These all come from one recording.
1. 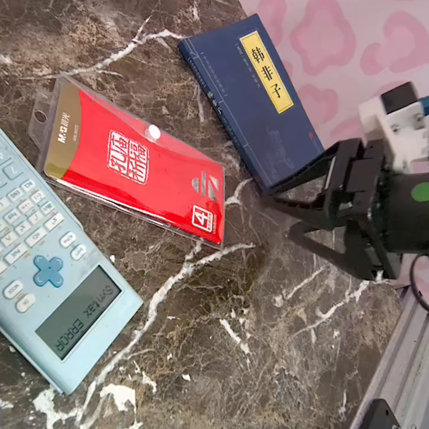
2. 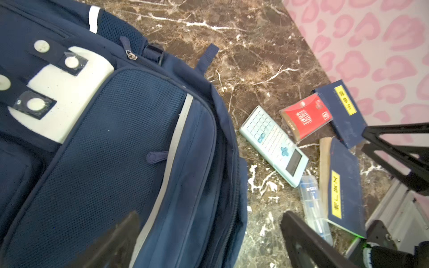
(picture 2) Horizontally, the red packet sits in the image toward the right.
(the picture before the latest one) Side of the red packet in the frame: left.
